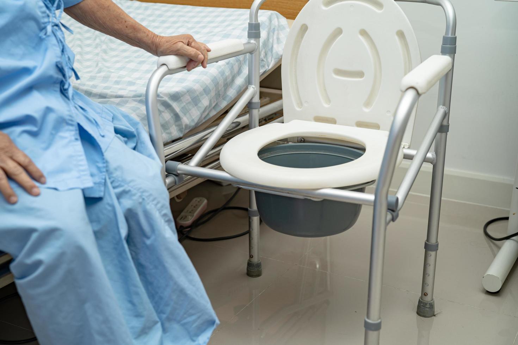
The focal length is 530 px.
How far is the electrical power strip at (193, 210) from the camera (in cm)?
195.5
